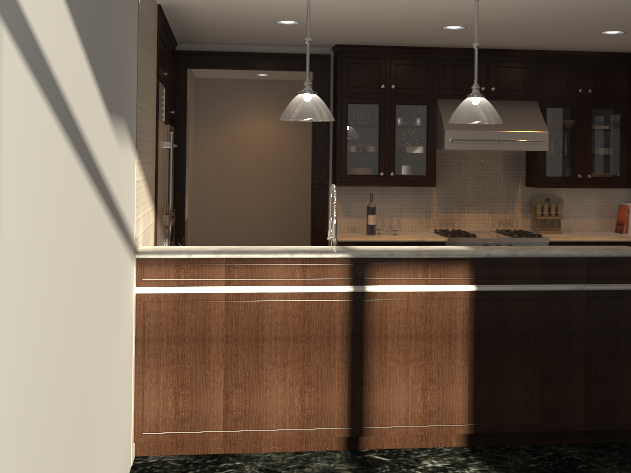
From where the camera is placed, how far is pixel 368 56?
7702 millimetres

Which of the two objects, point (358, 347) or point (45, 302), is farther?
point (358, 347)

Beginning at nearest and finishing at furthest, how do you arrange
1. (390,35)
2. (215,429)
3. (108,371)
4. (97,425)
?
(97,425) → (108,371) → (215,429) → (390,35)

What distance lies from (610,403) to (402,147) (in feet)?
11.1

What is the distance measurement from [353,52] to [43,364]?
580 cm

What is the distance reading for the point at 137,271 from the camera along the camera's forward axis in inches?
184

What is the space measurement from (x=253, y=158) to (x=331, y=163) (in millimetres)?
3579

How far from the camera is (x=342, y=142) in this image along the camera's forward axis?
25.4 ft

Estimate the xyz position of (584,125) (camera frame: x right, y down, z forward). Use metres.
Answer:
(2.46, -1.01, 7.97)

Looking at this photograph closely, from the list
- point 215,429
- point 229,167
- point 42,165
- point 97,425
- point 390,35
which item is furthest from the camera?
point 229,167

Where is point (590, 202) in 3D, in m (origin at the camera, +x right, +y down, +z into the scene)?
(2.61, -0.32, 8.34)

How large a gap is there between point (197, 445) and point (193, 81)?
683 centimetres

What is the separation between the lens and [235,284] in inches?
187

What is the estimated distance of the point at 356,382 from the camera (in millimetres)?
4874

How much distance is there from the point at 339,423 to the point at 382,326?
0.57 m

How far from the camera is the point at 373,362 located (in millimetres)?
4873

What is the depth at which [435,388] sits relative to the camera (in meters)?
4.92

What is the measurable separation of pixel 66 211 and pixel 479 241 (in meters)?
5.41

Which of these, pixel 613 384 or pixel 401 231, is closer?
pixel 613 384

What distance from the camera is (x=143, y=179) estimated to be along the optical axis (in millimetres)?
4991

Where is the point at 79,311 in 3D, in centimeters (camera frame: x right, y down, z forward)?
(-76, 24, 289)

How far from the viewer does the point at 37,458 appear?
2.31 m

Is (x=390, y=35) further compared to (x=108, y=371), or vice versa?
(x=390, y=35)
